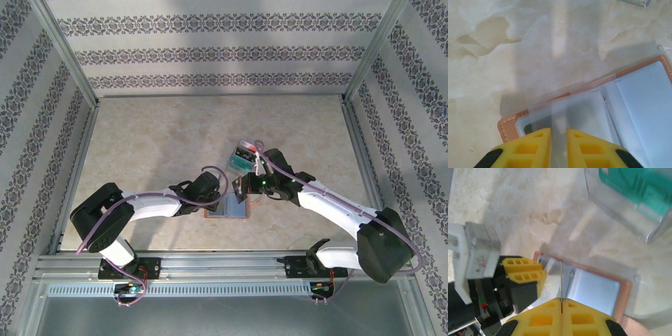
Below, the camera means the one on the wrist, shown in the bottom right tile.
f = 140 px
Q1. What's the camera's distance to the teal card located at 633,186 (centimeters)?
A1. 13.9 centimeters.

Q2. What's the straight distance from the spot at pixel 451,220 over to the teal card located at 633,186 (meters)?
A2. 0.588 meters.

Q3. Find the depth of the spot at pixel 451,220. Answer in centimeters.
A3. 49.2 centimeters.

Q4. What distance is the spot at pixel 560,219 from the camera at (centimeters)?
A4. 22.6 centimeters.

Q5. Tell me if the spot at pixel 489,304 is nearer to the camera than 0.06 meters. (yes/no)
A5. No.

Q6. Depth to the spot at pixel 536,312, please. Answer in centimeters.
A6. 7.1 centimeters.

